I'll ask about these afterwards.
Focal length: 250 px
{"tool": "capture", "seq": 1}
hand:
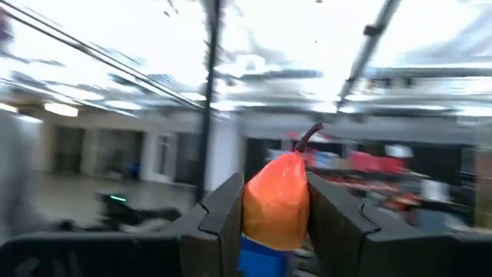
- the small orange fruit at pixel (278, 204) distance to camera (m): 0.09
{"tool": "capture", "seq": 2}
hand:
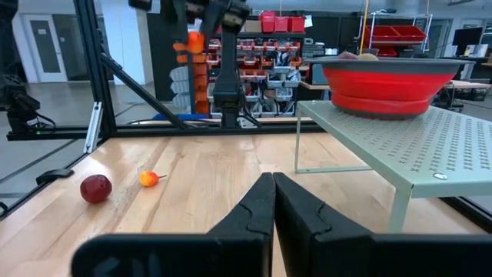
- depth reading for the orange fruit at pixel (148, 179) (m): 0.47
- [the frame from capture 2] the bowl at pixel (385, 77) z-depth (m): 0.31
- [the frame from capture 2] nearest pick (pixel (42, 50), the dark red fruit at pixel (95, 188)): dark red fruit at pixel (95, 188)
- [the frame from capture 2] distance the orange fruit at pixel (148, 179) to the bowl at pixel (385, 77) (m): 0.43
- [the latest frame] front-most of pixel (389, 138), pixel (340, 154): pixel (389, 138)
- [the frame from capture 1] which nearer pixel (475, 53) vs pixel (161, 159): pixel (475, 53)
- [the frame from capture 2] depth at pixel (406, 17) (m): 4.99
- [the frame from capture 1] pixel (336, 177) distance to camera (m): 2.25
